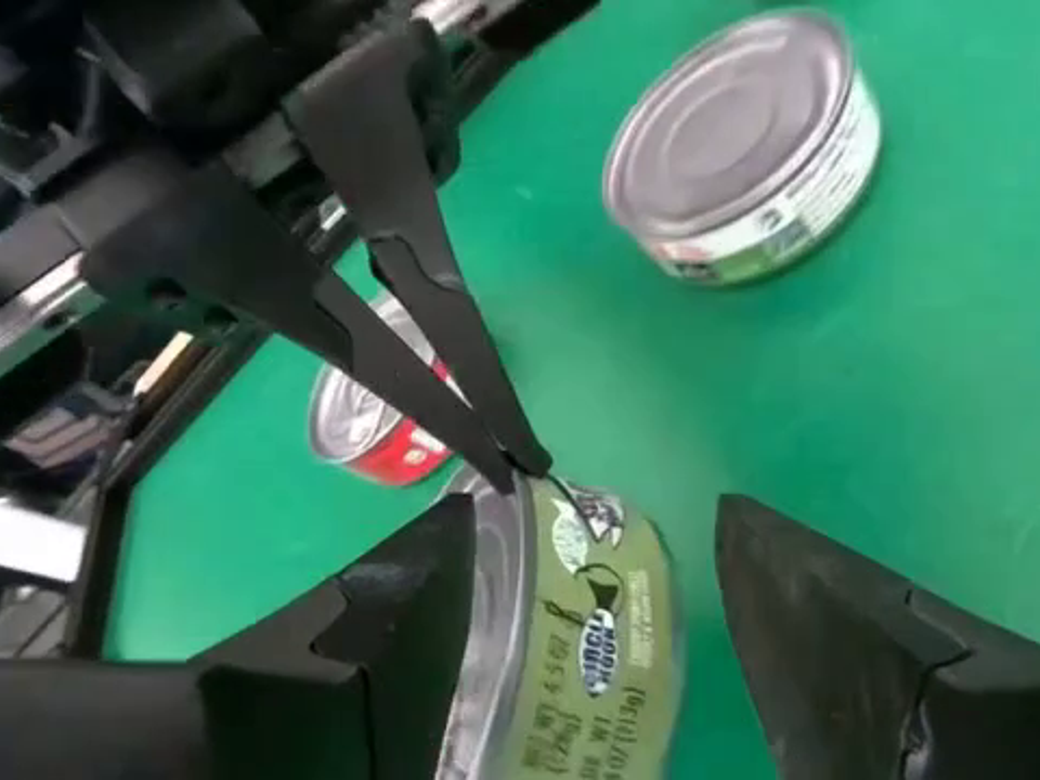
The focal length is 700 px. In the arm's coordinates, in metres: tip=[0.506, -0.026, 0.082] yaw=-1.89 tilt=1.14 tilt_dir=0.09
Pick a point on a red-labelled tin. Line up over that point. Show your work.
Red-labelled tin: pixel (367, 436)
Going straight down, the gripper lands at: (677, 560)
Gap right in the picture: about -0.147 m
Gap up in the picture: about 0.103 m
Picture right, in the arm's axes = (cos(yaw), sin(yaw)) = (cos(-1.89), sin(-1.89)) = (-0.314, -0.949)
Picture up, in the arm's axes = (-sin(yaw), cos(yaw)) = (0.949, -0.314)
Move = gap right * picture right + gap up * picture up = -0.147 * (-0.314, -0.949) + 0.103 * (0.949, -0.314) = (0.144, 0.107) m
Goal = tip + move = (0.506, -0.026) + (0.144, 0.107) = (0.650, 0.081) m
Distance to move = sqrt(0.144^2 + 0.107^2) = 0.179 m
Lined up to begin with (within 0.02 m)? 0.179 >= 0.02, so no
